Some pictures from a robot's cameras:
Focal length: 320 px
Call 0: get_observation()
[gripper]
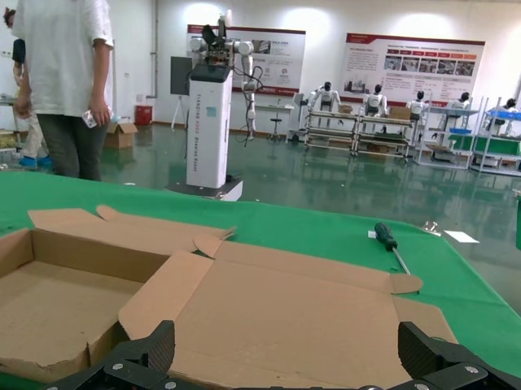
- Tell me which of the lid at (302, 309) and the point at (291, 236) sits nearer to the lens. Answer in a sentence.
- The lid at (302, 309) is in front.
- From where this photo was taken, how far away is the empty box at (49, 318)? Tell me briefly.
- 0.37 meters from the camera.
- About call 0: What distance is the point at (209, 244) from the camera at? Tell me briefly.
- Roughly 0.46 meters.
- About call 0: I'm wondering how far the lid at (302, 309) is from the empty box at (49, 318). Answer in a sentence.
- I get 0.30 meters.
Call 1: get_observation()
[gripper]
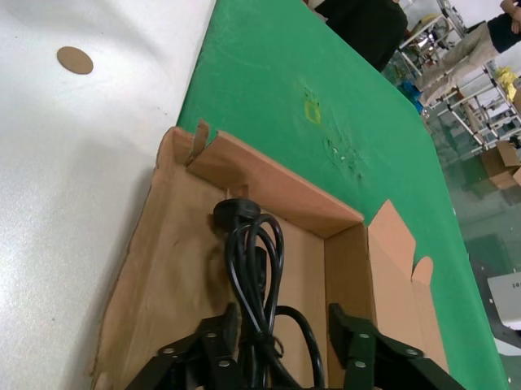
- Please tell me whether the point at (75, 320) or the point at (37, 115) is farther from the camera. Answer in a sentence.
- The point at (37, 115) sits farther back.
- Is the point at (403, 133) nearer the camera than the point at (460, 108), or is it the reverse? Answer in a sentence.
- The nearer one is the point at (403, 133).
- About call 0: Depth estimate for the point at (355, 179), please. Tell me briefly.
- Maybe 4.54 meters.
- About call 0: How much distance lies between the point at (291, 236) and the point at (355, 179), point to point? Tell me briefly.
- Roughly 4.11 meters.
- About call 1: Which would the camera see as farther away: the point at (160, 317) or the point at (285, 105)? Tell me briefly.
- The point at (285, 105), by depth.
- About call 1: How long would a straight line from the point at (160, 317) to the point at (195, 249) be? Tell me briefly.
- Somewhere around 0.06 meters.
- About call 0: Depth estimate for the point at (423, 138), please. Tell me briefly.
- Roughly 6.05 meters from the viewpoint.
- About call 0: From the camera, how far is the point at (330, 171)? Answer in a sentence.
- I'd estimate 4.87 meters.
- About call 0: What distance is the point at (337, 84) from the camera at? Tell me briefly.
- Maybe 6.47 meters.
